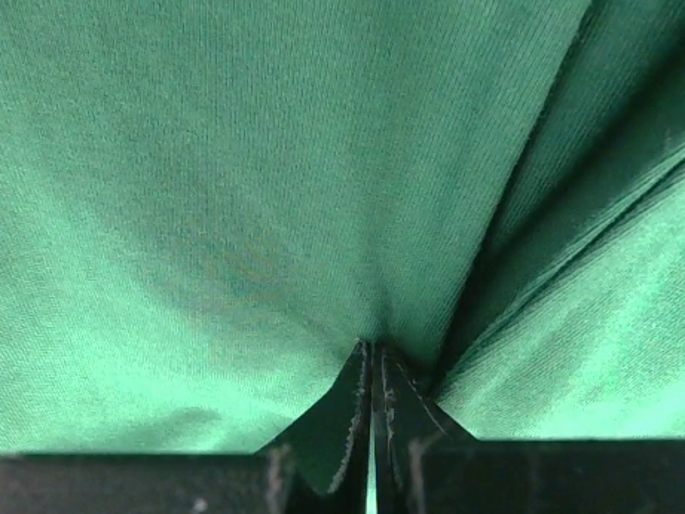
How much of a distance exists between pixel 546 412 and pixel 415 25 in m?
0.098

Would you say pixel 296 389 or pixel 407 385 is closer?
pixel 407 385

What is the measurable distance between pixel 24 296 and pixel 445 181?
103 mm

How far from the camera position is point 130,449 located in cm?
19.4

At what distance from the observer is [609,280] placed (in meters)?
0.103

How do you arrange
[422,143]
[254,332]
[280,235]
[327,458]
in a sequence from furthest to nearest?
[254,332]
[280,235]
[422,143]
[327,458]

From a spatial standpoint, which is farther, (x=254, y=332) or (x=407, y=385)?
(x=254, y=332)

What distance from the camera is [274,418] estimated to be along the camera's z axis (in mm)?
170

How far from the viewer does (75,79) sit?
0.330 feet

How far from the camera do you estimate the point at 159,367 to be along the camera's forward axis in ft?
0.510

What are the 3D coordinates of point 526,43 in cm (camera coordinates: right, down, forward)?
(2.6, -3.0, 8.2)

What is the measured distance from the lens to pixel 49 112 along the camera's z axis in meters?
0.105

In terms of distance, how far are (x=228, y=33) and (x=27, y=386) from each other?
122 millimetres

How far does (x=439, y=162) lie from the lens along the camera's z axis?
0.323 feet

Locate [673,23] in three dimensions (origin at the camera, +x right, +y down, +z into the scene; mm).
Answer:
(45, -32, 76)

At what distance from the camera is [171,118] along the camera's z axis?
0.103 m

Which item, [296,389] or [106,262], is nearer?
[106,262]

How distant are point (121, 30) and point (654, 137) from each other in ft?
0.268

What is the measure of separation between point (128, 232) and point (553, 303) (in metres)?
0.085

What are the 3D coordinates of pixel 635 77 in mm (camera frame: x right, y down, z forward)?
(43, -26, 83)

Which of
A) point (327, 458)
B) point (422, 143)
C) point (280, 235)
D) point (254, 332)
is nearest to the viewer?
point (327, 458)

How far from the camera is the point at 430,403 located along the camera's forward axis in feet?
0.332

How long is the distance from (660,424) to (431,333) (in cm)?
6.8
